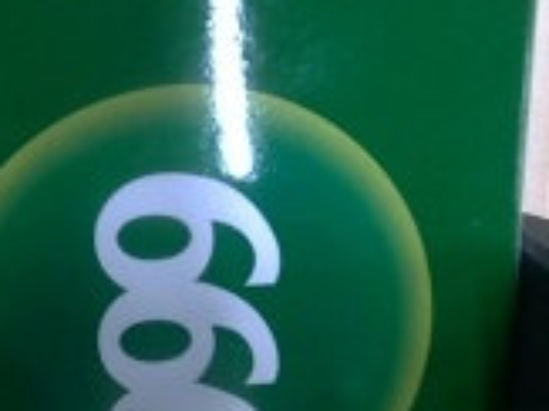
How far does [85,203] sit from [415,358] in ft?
0.13

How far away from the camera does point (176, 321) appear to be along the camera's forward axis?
80mm

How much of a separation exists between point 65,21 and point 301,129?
27 mm

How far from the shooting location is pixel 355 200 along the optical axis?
0.08 meters

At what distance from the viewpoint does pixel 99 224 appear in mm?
76

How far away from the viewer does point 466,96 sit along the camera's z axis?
8.2 cm

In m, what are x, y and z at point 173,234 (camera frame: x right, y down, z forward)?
(-0.011, 0.003, 0.078)

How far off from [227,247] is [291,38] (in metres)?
0.02

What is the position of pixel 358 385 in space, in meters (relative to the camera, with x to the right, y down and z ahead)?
(0.009, 0.020, 0.086)

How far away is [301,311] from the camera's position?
0.08 metres

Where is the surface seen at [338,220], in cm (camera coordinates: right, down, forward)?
(0.6, 0.2, 8.1)

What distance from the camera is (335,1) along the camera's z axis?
0.251 feet

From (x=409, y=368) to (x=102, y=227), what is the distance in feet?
0.12

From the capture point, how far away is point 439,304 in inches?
3.43

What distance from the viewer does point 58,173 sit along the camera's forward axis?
0.07m

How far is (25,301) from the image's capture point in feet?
0.25
